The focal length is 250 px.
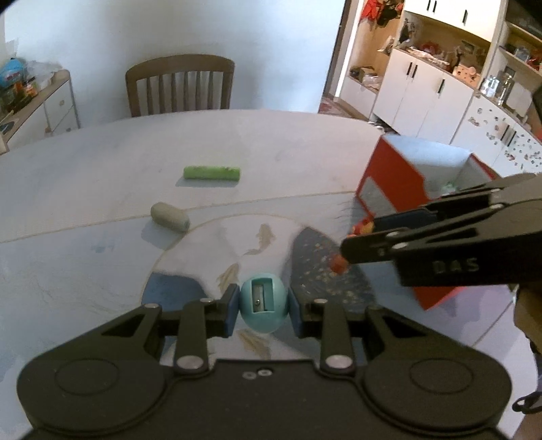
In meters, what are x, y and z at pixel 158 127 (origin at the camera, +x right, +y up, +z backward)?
(-0.213, 0.202, -0.431)

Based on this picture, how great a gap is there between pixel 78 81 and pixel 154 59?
15.89 inches

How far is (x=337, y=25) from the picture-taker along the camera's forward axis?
3.021 ft

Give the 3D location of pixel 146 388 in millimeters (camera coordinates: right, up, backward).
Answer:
(-28, -37, -46)

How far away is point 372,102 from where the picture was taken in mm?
2272

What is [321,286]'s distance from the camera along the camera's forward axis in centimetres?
26.0

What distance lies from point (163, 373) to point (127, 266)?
22.4cm

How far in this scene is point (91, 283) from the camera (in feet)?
0.714

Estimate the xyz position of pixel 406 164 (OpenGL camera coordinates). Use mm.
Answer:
(166, 79, -259)

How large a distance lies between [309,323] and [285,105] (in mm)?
1349

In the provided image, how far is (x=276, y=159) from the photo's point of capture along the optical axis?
402 millimetres

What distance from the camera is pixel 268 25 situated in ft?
2.835

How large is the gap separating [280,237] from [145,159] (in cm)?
25.4

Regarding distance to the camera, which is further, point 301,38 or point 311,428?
point 301,38

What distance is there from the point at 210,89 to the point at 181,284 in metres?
0.985

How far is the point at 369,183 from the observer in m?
0.332

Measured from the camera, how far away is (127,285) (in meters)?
0.226

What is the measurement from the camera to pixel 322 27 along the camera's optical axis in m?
0.918

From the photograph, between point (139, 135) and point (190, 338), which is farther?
point (139, 135)

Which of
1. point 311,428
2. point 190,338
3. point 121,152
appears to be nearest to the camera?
point 311,428

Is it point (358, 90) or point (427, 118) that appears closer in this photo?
point (427, 118)

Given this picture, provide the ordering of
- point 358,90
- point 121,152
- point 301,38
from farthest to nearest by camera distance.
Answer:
point 358,90
point 301,38
point 121,152

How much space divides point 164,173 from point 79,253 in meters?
0.169
